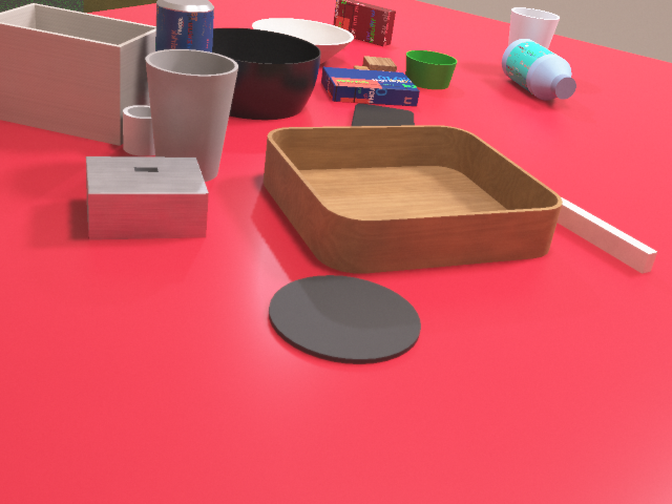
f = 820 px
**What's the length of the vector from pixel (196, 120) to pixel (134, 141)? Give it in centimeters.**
9.6 cm.

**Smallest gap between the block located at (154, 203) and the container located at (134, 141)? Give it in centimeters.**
9.4 cm.

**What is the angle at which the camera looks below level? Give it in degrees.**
28°.

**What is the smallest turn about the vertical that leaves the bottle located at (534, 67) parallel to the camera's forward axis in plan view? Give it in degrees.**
18°.

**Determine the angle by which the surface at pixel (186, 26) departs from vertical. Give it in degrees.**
0°.

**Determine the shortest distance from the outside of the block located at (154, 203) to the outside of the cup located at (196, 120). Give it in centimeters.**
2.8 cm.

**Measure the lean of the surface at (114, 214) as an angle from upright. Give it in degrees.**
0°.

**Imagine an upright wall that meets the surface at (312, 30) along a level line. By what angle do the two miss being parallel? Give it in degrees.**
43°.

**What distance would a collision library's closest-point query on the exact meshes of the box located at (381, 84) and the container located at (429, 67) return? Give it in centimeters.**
2.2 cm.

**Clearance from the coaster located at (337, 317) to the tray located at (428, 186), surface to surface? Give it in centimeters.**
1.3 cm.

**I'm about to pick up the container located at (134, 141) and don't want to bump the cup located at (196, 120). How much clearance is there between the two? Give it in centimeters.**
1.3 cm.

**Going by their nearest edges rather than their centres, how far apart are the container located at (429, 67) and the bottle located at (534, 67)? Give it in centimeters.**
8.9 cm.

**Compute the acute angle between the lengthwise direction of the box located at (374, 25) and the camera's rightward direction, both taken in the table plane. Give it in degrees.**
33°.

